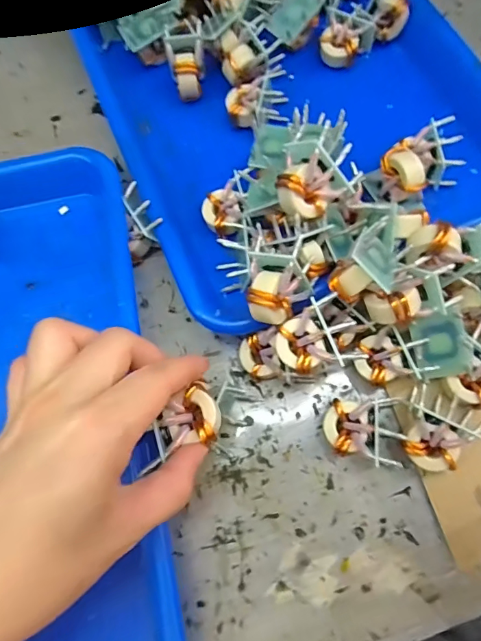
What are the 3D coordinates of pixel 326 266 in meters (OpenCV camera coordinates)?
(0.050, -0.032, 0.246)

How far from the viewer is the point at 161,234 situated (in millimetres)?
258

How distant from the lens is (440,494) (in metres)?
0.237

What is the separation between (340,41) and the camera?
314 mm

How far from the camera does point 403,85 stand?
12.35 inches

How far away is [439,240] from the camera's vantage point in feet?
0.716

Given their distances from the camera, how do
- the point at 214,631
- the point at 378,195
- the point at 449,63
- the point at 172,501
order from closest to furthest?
the point at 172,501, the point at 214,631, the point at 378,195, the point at 449,63

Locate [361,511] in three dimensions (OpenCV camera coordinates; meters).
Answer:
(0.068, 0.107, 0.237)

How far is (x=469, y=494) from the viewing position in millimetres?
236

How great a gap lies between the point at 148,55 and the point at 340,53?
144 mm

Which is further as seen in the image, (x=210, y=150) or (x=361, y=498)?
(x=210, y=150)

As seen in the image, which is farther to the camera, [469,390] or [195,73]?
[195,73]

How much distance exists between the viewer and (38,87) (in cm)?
33.3

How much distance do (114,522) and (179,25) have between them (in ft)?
1.056

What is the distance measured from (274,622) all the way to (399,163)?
0.264m

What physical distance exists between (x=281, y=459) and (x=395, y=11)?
32.3 centimetres

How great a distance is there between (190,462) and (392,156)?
20.7 centimetres

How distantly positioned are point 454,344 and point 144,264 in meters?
0.197

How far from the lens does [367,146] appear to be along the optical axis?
0.313 meters

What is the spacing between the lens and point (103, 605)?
8.68 inches

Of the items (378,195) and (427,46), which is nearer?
(378,195)

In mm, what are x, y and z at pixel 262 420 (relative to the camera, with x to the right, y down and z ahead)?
(13, 60, 252)

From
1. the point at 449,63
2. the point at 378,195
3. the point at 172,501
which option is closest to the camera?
the point at 172,501
